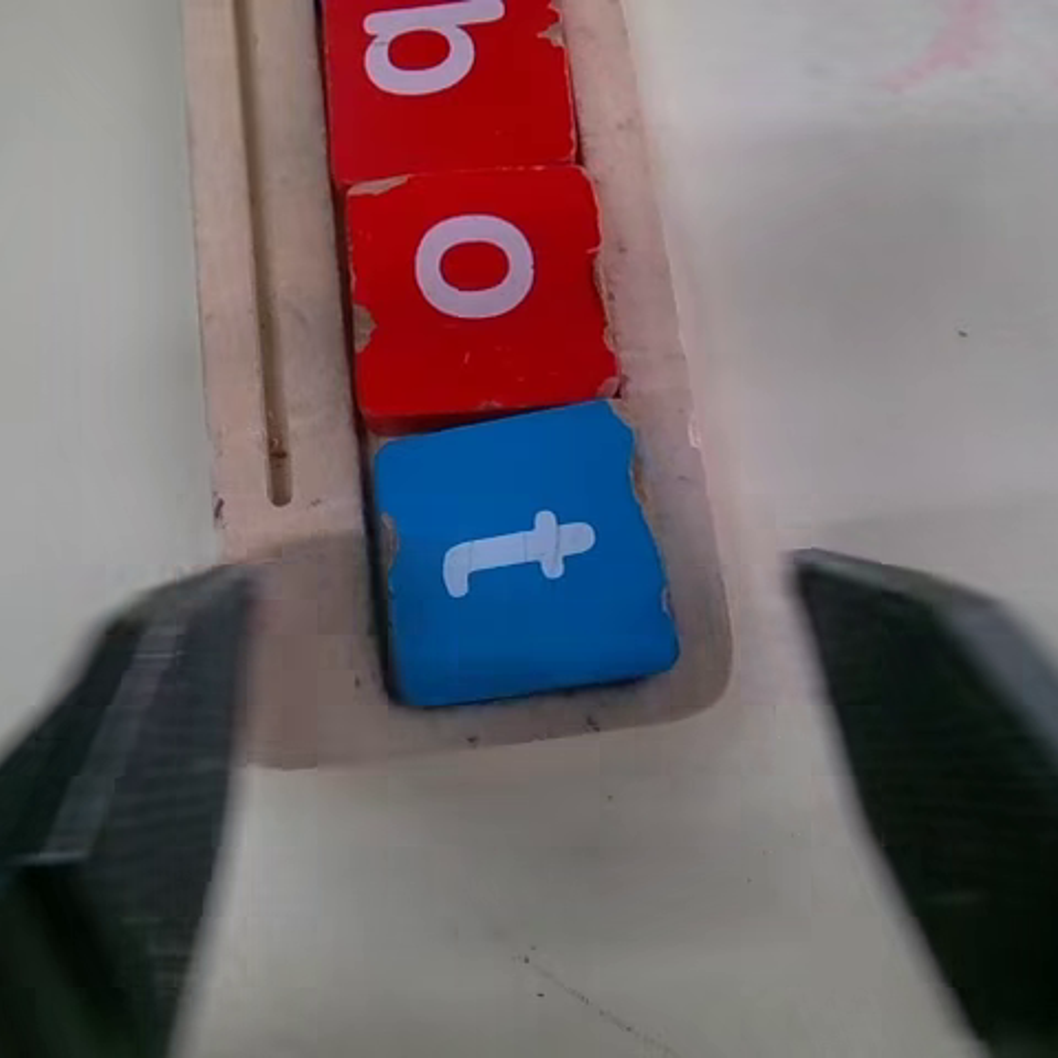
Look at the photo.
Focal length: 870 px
1. Pulling the pale wood tray at (289, 505) to centre it in the picture: is the leading edge its left or right side?
A) right
B) left
A
2. If each object's y is its pixel distance from the top edge of the image, which is farther from zero, the blue block at (525, 578) or the small red letter block at (446, 87)?
A) the blue block
B) the small red letter block
A
